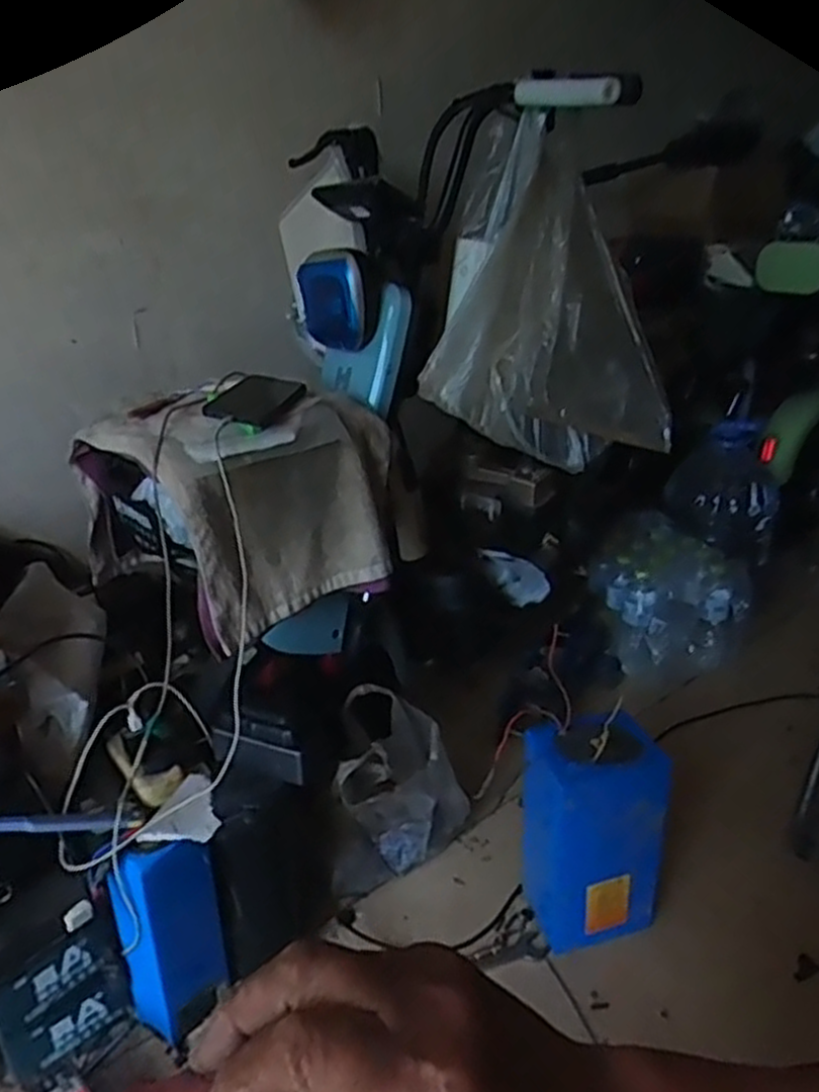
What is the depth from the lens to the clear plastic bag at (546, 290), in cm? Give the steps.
Opposite edges: (525, 110), (647, 449)
True size across the line of sight: about 46.1 cm
Apparent size = sqrt((647 - 525)^2 + (449 - 110)^2) = 360 px
Focal length: about 790 px
Distance = focal length * true size / apparent size = 790 * 46.1 / 360 = 101.2 cm
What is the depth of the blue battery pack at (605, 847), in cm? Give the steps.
Opposite edges: (596, 714), (596, 943)
True size across the line of sight: about 30.3 cm
Apparent size = 943 - 714 = 229 px
Distance = focal length * true size / apparent size = 790 * 30.3 / 229 = 104.5 cm
